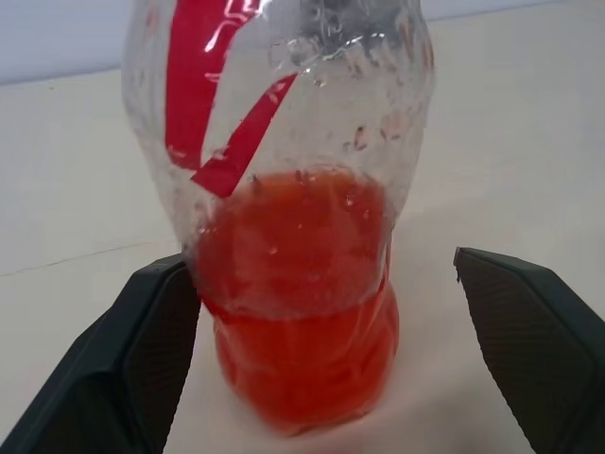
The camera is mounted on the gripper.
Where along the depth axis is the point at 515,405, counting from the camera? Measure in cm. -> Approximately 7.4 centimeters.
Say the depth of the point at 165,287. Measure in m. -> Approximately 0.073 meters.
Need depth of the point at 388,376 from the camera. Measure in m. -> Approximately 0.123 meters.
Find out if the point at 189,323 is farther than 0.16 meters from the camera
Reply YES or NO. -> NO.
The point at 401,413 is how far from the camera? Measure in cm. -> Approximately 12.2 centimeters.
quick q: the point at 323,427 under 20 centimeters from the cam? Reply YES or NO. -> YES.
